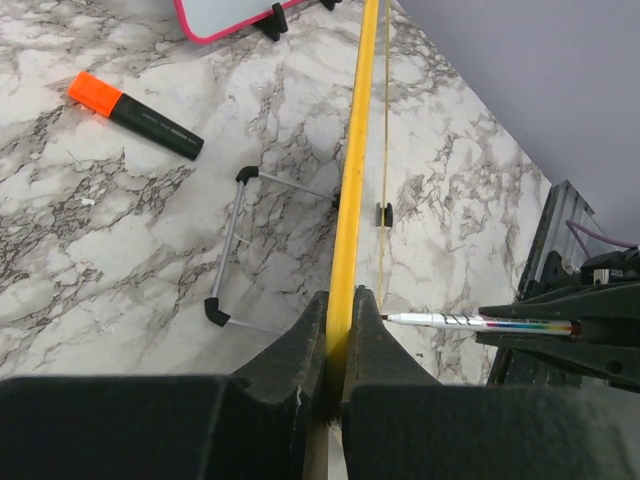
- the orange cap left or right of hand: left
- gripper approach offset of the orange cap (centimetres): 23.0
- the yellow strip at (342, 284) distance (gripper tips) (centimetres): 3.2
